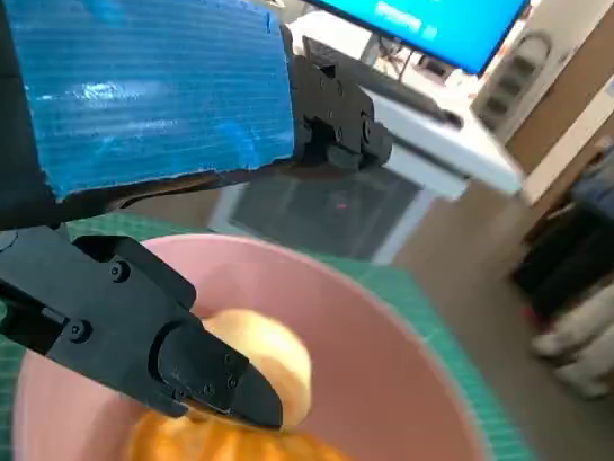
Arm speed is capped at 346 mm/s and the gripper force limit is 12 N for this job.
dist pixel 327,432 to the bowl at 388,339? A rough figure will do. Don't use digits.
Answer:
Six centimetres.
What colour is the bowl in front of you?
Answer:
The bowl is pink.
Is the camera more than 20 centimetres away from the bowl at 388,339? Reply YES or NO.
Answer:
YES.
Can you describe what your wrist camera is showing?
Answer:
A black gripper, one finger wrapped in blue tape, reaches over a pink bowl holding a pale rounded item and an orange one, with a desk and a lit screen in the background.
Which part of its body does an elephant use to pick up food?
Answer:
An elephant uses its trunk to pick up food.
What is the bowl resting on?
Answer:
The bowl is on a green mat.
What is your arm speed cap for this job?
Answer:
346 mm/s
